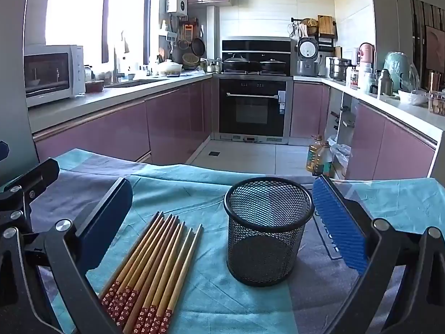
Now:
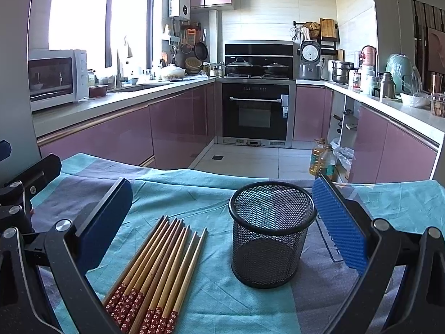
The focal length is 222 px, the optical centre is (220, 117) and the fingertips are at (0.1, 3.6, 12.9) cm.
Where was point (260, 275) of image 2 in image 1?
[256, 273]
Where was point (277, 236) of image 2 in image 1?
[273, 233]
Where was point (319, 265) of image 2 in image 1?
[316, 263]
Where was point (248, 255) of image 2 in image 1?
[244, 253]
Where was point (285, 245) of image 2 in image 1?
[282, 243]
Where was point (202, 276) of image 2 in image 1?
[197, 274]
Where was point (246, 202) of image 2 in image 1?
[241, 198]
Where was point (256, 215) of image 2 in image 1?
[252, 211]
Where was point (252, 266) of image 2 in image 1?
[248, 263]
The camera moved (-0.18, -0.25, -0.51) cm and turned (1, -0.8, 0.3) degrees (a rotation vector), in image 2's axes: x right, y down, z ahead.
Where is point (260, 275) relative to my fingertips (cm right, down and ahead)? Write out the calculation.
Match in image 1: (256, 273)
Lens distortion: too large to triangulate
Estimated depth: about 19.0 cm
Right of the camera: about 4.3 cm
Down from the camera: about 16.9 cm
From the fingertips = (right, down, depth) - fingertips = (4.3, 16.9, 19.0) - (0.1, 3.6, 12.9) = (4.2, 13.3, 6.1) cm
Between the fingers? no
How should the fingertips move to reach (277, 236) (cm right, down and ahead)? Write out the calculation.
Match in image 1: (273, 233)
Lens distortion: too large to triangulate
Estimated depth: about 17.1 cm
Right of the camera: about 5.1 cm
Down from the camera: about 10.5 cm
From the fingertips = (right, down, depth) - fingertips = (5.1, 10.5, 17.1) - (0.1, 3.6, 12.9) = (5.0, 6.9, 4.2) cm
Between the fingers? no
